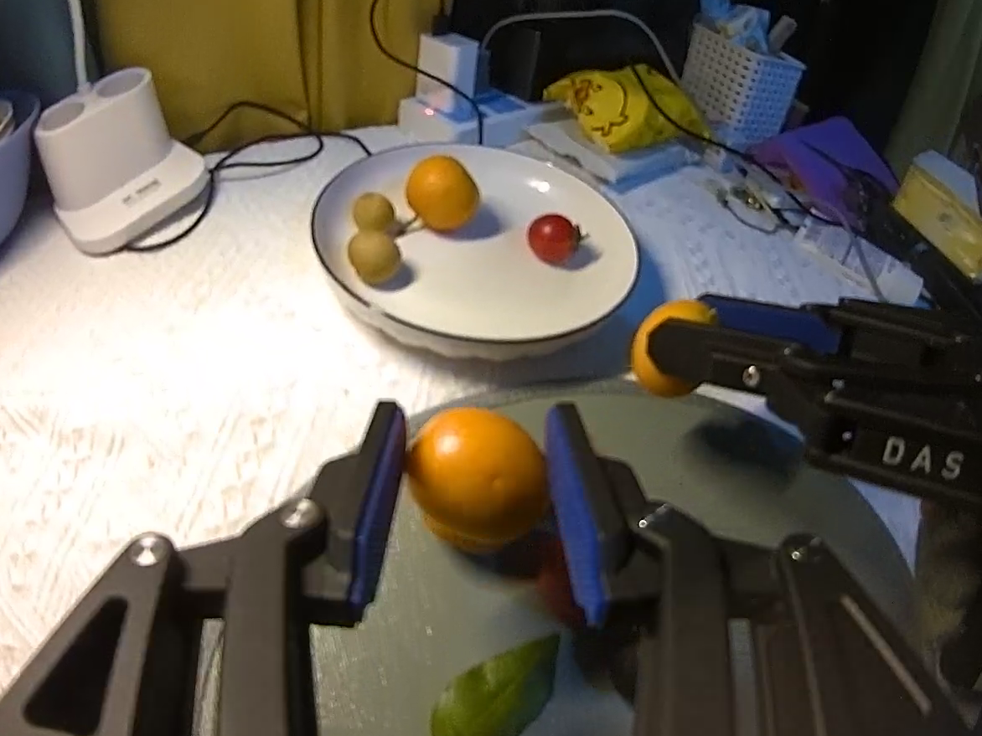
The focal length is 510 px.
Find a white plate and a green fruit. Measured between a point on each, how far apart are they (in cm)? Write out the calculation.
White plate: pixel (473, 292), depth ~ 26.6 cm
Green fruit: pixel (375, 259), depth ~ 24.7 cm
Difference across the image ~ 5.0 cm
Depth difference = 26.6 - 24.7 = 1.9 cm
Straight-line distance = sqrt(difference across the image**2 + depth difference**2) = sqrt(5.0**2 + 1.9**2) = 5.3 cm
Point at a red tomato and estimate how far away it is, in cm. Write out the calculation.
Pixel: (552, 236)
Opposite edges: (534, 219), (571, 256)
Apparent size = sqrt((571 - 534)**2 + (256 - 219)**2) = 52 px
True size ~ 2.9 cm
Depth = focal length * true size / apparent size = 510 * 2.9 / 52 = 28.4 cm
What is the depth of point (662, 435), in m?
0.214
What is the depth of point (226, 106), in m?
0.341
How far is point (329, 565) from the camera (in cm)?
7.2
